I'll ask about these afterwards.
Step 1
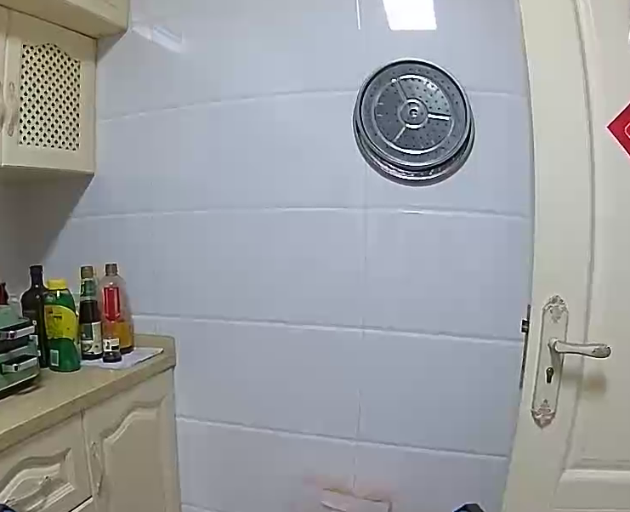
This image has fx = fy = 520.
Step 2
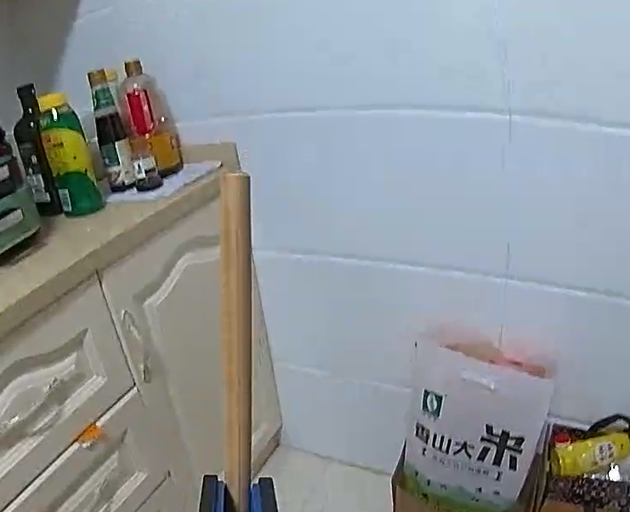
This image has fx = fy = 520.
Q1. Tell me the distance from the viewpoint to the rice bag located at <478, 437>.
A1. about 0.86 m

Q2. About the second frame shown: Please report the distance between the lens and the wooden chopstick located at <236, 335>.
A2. about 0.11 m

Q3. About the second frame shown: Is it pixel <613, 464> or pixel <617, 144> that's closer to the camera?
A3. pixel <617, 144>

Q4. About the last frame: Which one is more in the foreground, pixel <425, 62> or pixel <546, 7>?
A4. pixel <546, 7>

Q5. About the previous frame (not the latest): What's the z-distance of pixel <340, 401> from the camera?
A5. about 1.29 m

